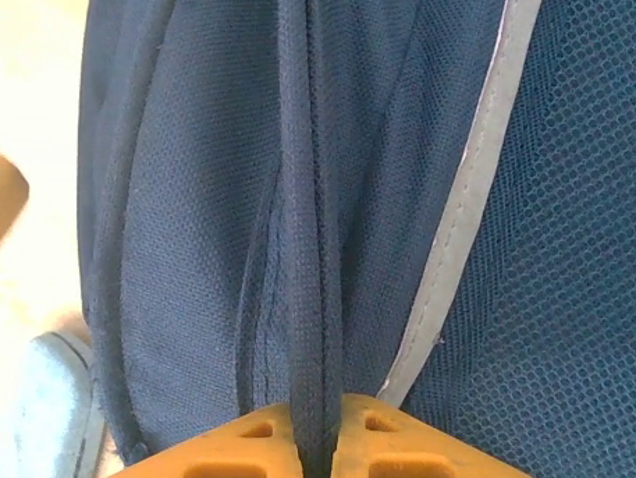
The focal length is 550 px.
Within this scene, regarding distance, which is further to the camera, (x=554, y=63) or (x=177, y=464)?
(x=554, y=63)

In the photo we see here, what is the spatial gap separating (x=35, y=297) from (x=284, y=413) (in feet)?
1.007

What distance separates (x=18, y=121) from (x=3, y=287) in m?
0.108

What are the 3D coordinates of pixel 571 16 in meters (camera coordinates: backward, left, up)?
(-0.121, -0.057, 0.050)

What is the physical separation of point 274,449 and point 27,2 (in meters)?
0.338

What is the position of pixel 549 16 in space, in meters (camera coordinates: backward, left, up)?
(-0.121, -0.052, 0.050)

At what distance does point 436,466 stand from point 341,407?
19 millimetres

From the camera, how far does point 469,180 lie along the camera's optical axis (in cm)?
12.2

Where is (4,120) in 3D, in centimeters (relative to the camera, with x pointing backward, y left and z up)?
(-33.6, 19.4, 7.3)

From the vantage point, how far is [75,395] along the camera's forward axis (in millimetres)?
292

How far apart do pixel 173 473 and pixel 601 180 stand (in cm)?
10.5

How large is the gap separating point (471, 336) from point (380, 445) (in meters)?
0.056

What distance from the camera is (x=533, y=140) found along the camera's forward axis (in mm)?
123

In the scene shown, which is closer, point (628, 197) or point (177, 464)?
point (177, 464)

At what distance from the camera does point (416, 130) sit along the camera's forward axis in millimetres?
129

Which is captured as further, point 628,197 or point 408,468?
point 628,197

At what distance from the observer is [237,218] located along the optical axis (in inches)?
5.23

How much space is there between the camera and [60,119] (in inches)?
12.29

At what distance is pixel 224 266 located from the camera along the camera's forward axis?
0.132m

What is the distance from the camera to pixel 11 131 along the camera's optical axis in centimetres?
33.4

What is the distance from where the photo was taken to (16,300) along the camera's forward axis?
1.146 feet
